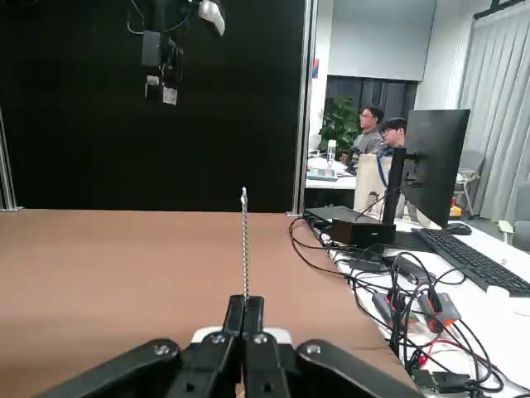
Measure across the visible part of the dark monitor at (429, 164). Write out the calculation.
Physical size: about 30.8 cm
Endpoints: (420, 210), (440, 110)
Size in the image = sqrt((440 - 420)^2 + (210 - 110)^2) = 102 px
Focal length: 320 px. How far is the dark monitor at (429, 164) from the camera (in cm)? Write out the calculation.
Depth = focal length * physical size / size in the image = 320 * 30.8 / 102 = 96.6 cm
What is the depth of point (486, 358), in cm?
56.7
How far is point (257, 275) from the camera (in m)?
0.825
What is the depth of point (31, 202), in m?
1.258
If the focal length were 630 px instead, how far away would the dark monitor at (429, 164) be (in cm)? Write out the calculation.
Depth = focal length * physical size / size in the image = 630 * 30.8 / 102 = 190.2 cm
